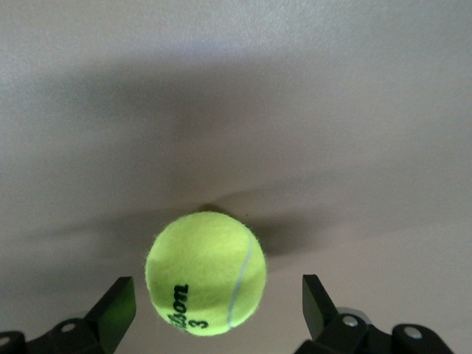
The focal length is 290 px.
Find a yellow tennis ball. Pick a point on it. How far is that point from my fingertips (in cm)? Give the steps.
Where the fingertips would meet: pixel (218, 282), depth ≈ 16.4 cm
Yellow tennis ball: pixel (207, 269), depth ≈ 14.1 cm
Ahead = object depth − fingertip depth = 14.1 − 16.4 = -2.3 cm
Right of the fingertips ≈ -0.4 cm
Down from the fingertips ≈ -1.5 cm
Distance = √(ahead² + right² + down²) = √((-2.3)² + (-0.4)² + (-1.5)²) = 2.8 cm
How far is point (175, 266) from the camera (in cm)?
14.2
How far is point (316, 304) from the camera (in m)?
0.123
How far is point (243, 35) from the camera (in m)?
0.146
